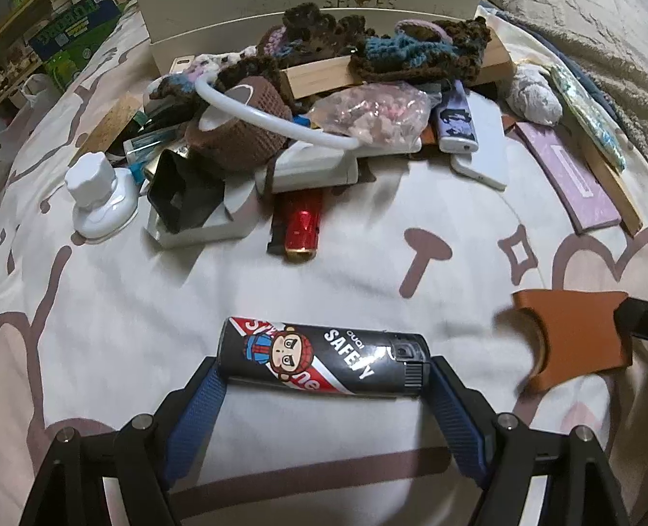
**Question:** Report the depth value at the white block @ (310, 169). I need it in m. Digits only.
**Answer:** 0.123

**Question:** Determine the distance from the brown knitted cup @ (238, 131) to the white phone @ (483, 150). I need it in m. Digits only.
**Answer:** 0.138

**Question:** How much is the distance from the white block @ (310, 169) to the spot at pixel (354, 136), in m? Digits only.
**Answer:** 0.024

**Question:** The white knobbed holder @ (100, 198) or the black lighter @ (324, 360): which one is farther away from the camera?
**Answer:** white knobbed holder

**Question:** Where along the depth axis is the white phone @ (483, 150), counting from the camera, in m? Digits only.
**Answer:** 0.150

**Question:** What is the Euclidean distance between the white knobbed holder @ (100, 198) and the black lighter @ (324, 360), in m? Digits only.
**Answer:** 0.144

